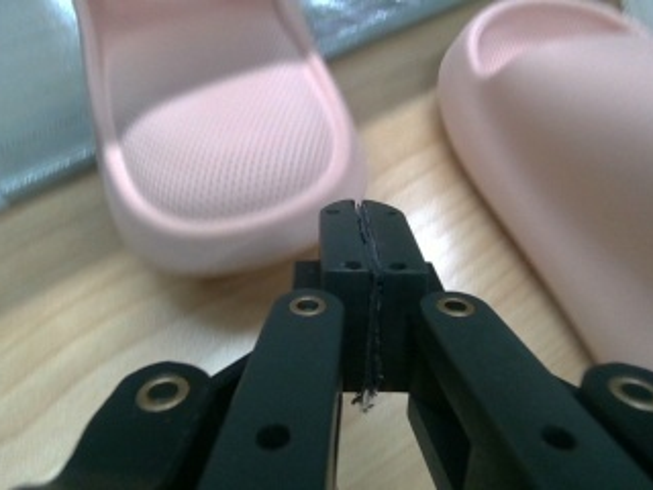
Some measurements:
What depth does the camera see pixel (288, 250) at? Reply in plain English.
Pixel (288, 250) sits about 131 mm away.
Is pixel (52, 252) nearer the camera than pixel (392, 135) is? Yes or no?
Yes.
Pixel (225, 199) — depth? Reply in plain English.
Roughly 128 mm from the viewpoint.
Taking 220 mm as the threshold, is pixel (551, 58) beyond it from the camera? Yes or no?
No.
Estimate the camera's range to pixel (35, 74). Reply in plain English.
211 mm, roughly.
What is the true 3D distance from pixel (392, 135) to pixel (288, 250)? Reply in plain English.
Just about 95 mm.
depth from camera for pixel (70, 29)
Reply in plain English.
227 mm or so.
